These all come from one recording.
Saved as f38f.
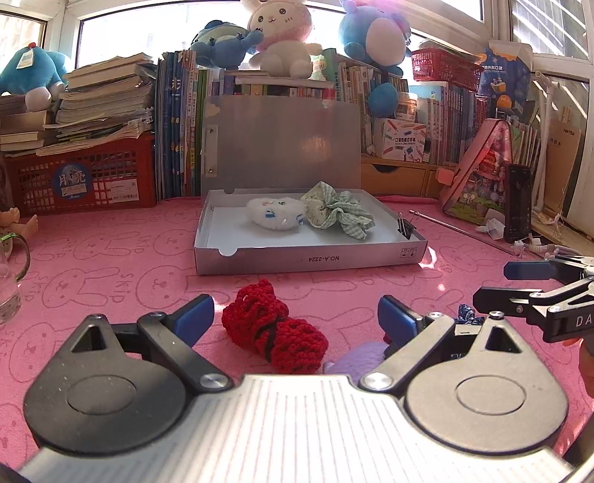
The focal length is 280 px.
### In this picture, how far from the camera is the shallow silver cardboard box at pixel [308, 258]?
319 mm.

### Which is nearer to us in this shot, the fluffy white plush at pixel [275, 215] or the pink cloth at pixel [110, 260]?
The pink cloth, I think.

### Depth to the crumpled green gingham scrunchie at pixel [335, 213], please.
It's roughly 420 mm from the lens.

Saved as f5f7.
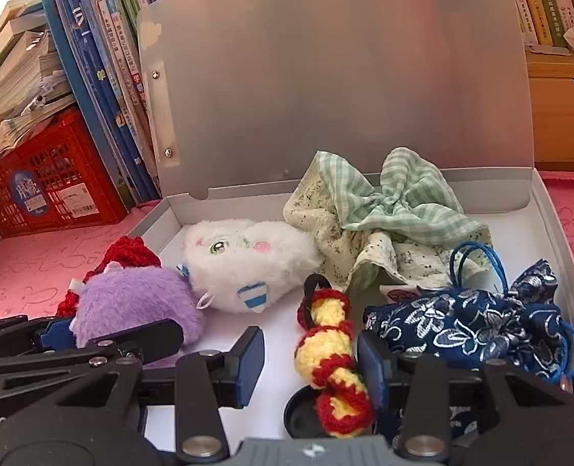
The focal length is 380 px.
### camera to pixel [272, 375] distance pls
It's 183 mm away.

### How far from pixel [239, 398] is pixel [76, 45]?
I get 386 mm.

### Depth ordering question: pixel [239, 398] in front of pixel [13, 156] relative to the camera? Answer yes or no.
Yes

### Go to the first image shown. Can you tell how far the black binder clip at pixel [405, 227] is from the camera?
Estimated at 397 mm.

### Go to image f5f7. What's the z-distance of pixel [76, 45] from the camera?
I'd estimate 315 mm.

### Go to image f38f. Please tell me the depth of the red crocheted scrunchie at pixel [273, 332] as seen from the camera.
Roughly 190 mm.

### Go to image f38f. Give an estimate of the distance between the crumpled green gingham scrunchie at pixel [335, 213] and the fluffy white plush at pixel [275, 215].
approx 93 mm

